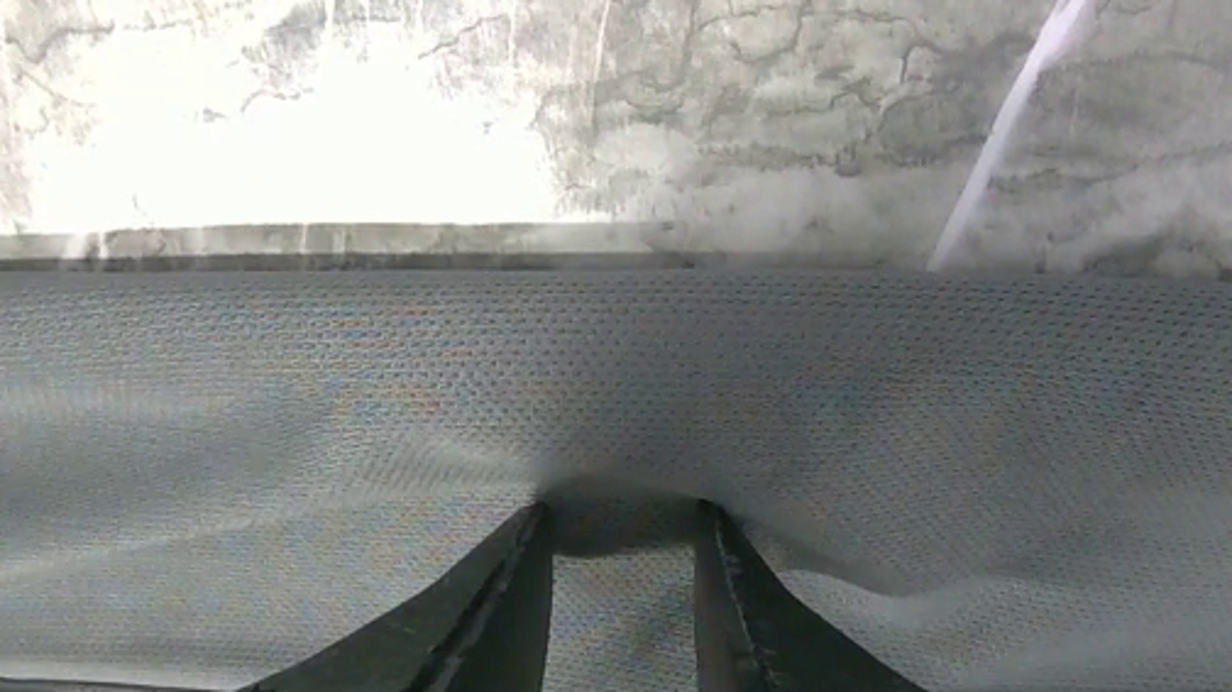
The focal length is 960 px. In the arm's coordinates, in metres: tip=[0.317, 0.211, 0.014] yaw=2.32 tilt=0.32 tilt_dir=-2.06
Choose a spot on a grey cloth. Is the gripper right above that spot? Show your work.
Grey cloth: pixel (138, 490)
Spot straight below the gripper: (622, 526)
Gap right in the picture: about -0.079 m
Gap up in the picture: about 0.001 m
Picture right, in the arm's axes = (cos(yaw), sin(yaw)) = (cos(2.32), sin(2.32)) = (-0.681, 0.732)
Picture up, in the arm's axes = (-sin(yaw), cos(yaw)) = (-0.732, -0.681)
Move = gap right * picture right + gap up * picture up = -0.079 * (-0.681, 0.732) + 0.001 * (-0.732, -0.681) = (0.053, -0.059) m
Target = tip + move = (0.317, 0.211) + (0.053, -0.059) = (0.370, 0.152) m
Distance to move = sqrt(0.053^2 + (-0.059)^2) = 0.079 m
Lined up (within 0.02 m)? 0.079 >= 0.02, so no
